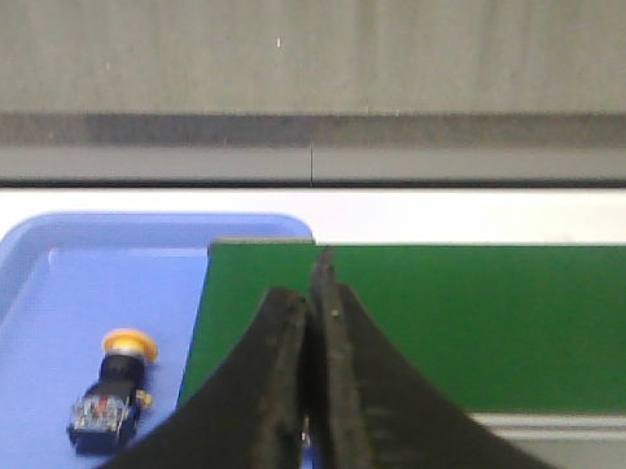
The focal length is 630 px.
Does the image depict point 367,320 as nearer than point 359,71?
Yes

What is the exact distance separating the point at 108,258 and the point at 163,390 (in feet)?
0.54

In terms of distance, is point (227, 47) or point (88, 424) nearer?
point (88, 424)

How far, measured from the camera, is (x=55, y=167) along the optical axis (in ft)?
2.12

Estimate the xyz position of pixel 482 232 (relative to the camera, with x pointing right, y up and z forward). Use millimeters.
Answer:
(160, 2, 603)

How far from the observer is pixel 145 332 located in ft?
1.64

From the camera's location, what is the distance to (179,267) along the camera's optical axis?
0.56 m

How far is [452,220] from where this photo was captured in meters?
0.61

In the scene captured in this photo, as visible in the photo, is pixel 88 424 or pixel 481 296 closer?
pixel 88 424

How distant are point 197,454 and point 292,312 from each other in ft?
0.14

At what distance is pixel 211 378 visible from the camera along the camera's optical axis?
0.09 meters

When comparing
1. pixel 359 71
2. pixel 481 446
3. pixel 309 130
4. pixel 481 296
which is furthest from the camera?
pixel 359 71

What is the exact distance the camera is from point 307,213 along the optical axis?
0.63m

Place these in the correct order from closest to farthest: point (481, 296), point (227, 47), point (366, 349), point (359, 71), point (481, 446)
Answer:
point (481, 446), point (366, 349), point (481, 296), point (359, 71), point (227, 47)

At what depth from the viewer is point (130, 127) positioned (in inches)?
24.05

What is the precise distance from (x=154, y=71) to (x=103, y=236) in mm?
209

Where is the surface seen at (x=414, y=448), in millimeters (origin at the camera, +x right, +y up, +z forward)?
(10, -22, 68)

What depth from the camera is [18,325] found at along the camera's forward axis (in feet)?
1.66

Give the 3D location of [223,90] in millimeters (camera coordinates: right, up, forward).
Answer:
(-91, 147, 638)

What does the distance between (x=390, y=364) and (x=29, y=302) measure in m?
0.50

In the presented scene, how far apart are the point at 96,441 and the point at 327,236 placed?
0.898 feet

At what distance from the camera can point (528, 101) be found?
0.61 metres

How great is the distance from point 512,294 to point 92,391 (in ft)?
0.93
